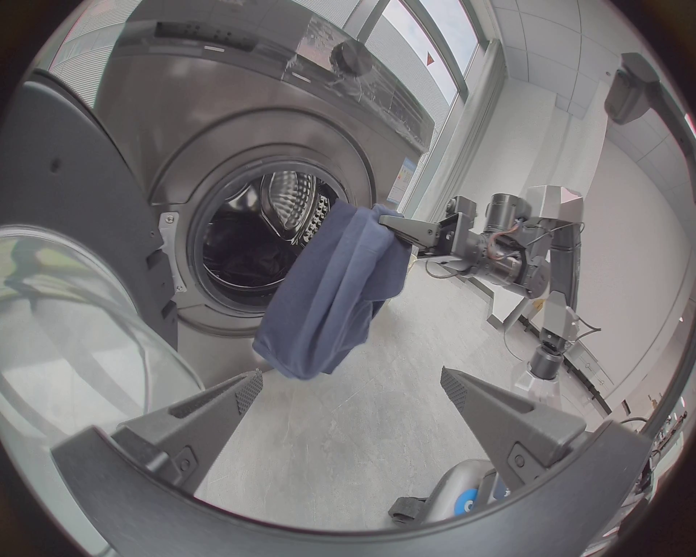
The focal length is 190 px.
(1) How far is the surface at (241, 132) from me, looking through this camera? (in centimetres) Use a full sentence.
Solution: From the lens, the surface at (241, 132) is about 17.5 centimeters away.
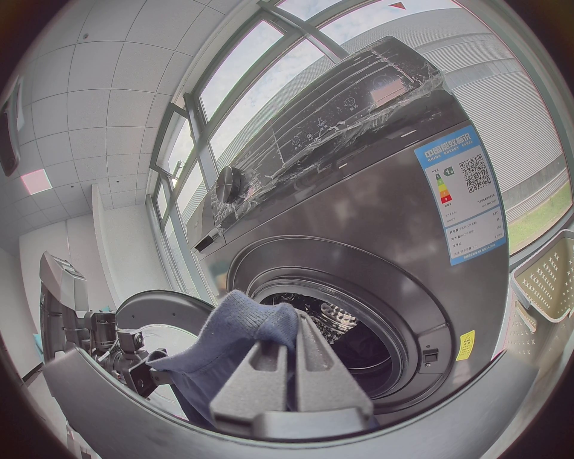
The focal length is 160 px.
(2) How far is the surface at (239, 187) from me, looking through this camera? (in centimetres) Use a full sentence.
Solution: From the lens, the surface at (239, 187) is about 22.3 centimeters away.
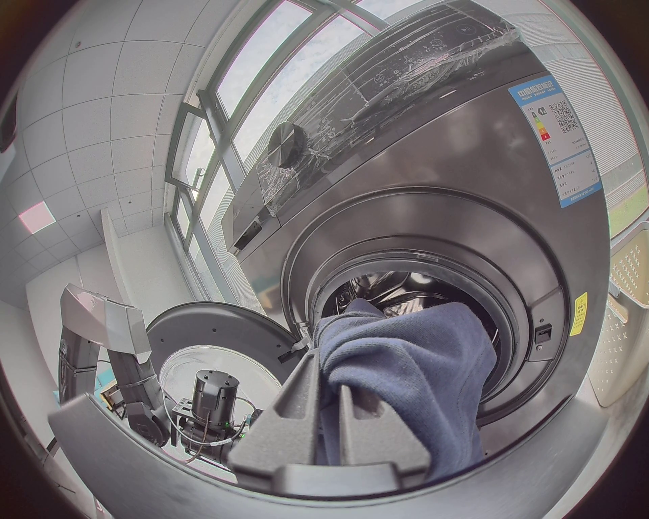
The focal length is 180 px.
(3) How far is the surface at (350, 264) from me, looking through this camera? (in centimetres) Use a full sentence.
Solution: From the lens, the surface at (350, 264) is about 22.3 centimeters away.
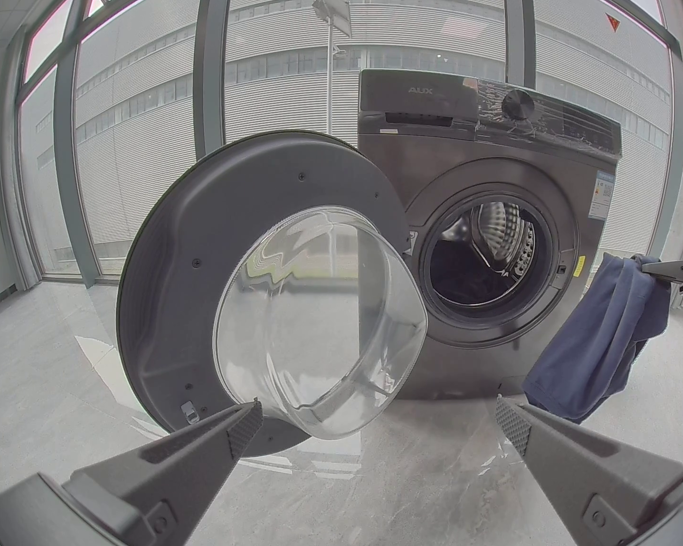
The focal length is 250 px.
(4) How far is the surface at (366, 166) from me, looking through this camera? (in centimetres) Use a full sentence.
Solution: From the lens, the surface at (366, 166) is about 30.2 centimeters away.
